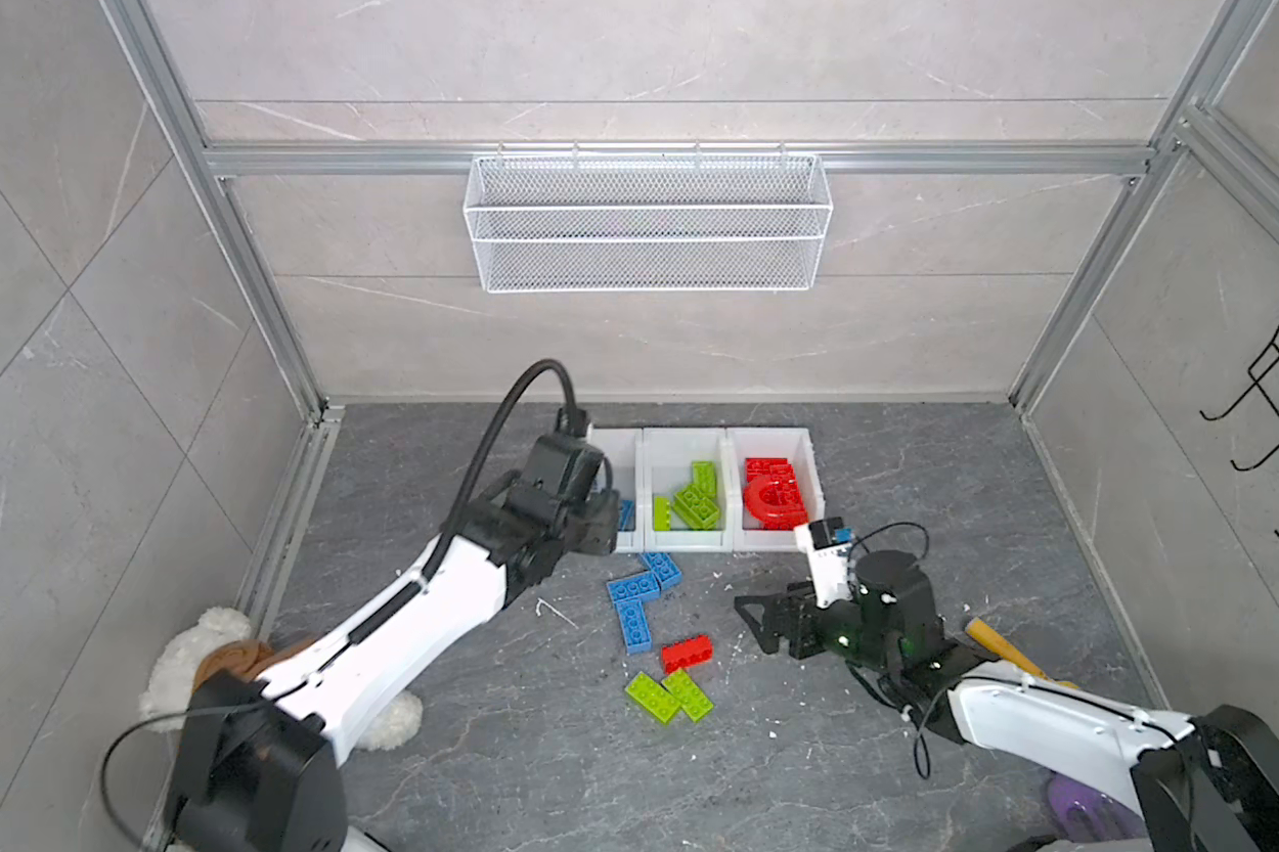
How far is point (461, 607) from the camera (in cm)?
57.6
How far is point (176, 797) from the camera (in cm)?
45.1
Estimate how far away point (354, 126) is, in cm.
91.6
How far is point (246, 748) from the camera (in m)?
0.481
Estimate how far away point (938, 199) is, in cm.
99.9
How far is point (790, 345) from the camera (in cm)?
119.6
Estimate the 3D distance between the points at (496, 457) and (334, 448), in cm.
26.1
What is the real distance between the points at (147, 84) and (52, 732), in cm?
70.3
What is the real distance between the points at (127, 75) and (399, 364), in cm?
50.0
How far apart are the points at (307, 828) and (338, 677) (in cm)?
8.5
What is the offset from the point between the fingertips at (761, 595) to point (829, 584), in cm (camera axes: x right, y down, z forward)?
5.7, -2.8, -8.9
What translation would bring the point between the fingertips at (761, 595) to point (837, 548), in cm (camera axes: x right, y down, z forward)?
6.4, -6.7, -9.7
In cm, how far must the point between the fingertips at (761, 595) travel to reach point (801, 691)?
13.8
